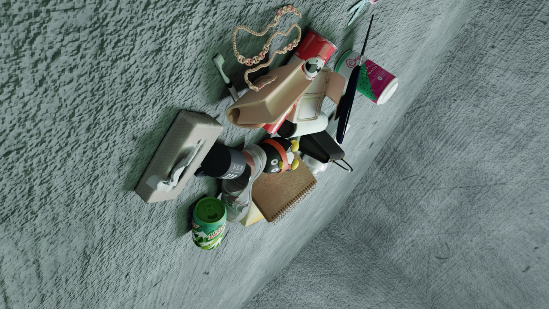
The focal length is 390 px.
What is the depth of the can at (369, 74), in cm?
110.4
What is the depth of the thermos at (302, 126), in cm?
110.3
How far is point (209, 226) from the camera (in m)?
0.959
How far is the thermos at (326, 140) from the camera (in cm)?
142.4
